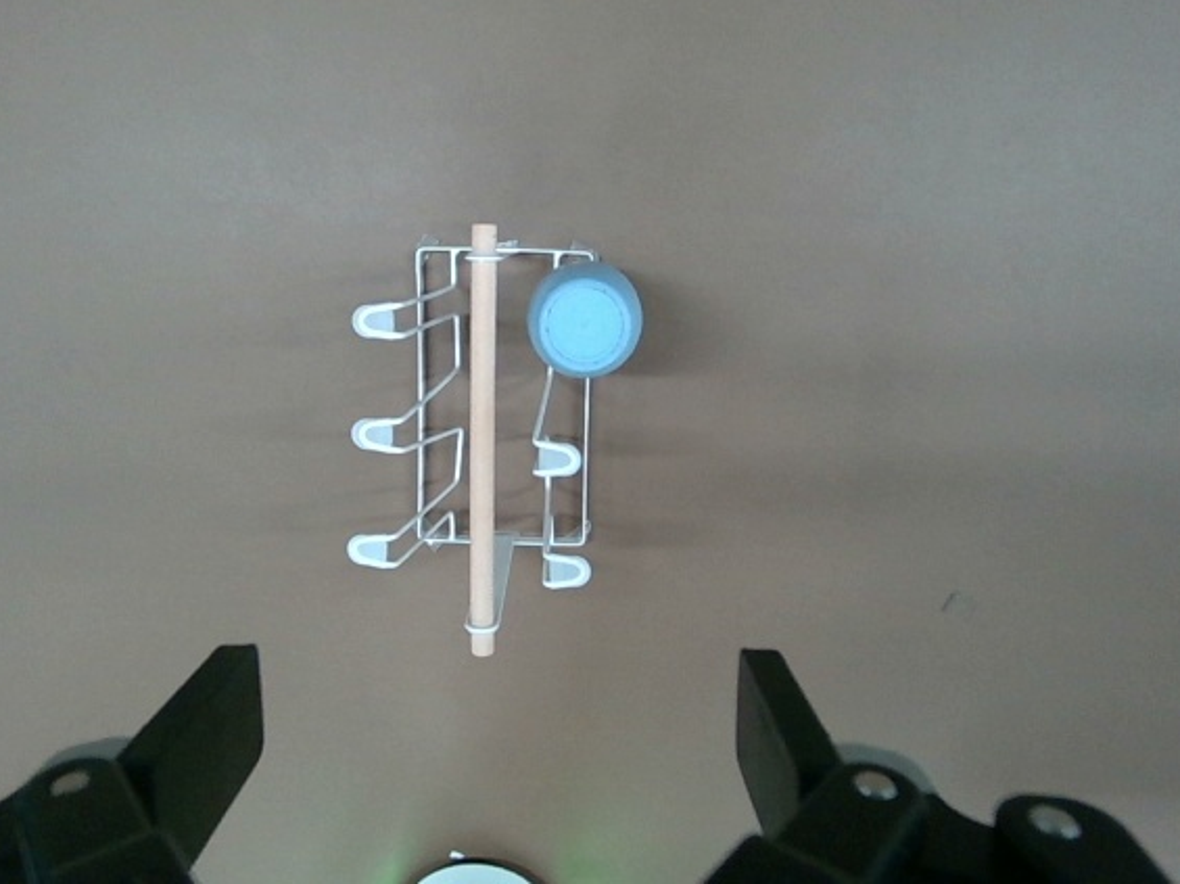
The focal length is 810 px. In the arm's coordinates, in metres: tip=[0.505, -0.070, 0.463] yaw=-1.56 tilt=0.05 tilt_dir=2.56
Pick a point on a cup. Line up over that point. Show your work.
Cup: pixel (585, 320)
Going straight down, the gripper lands at: (554, 392)
Error right in the picture: about 0.023 m
Error up in the picture: about 0.062 m
Picture right, in the arm's axes = (cos(yaw), sin(yaw)) = (cos(-1.56), sin(-1.56)) = (0.011, -1.000)
Picture up, in the arm's axes = (-sin(yaw), cos(yaw)) = (1.000, 0.011)
Move = error right * picture right + error up * picture up = 0.023 * (0.011, -1.000) + 0.062 * (1.000, 0.011) = (0.062, -0.022) m
Goal = tip + move = (0.505, -0.070) + (0.062, -0.022) = (0.567, -0.092) m
Distance to move = sqrt(0.062^2 + (-0.022)^2) = 0.066 m
Lined up before moving (within 0.02 m)? 0.066 >= 0.02, so no
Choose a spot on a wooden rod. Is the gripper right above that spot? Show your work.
Wooden rod: pixel (481, 439)
Going straight down, the gripper lands at: (554, 392)
Error right in the picture: about -0.036 m
Error up in the picture: about -0.003 m
Picture right, in the arm's axes = (cos(yaw), sin(yaw)) = (cos(-1.56), sin(-1.56)) = (0.011, -1.000)
Picture up, in the arm's axes = (-sin(yaw), cos(yaw)) = (1.000, 0.011)
Move = error right * picture right + error up * picture up = -0.036 * (0.011, -1.000) + (-0.003) * (1.000, 0.011) = (-0.003, 0.036) m
Goal = tip + move = (0.505, -0.070) + (-0.003, 0.036) = (0.502, -0.034) m
Distance to move = sqrt((-0.003)^2 + 0.036^2) = 0.036 m
Lined up (within 0.02 m)? 0.036 >= 0.02, so no
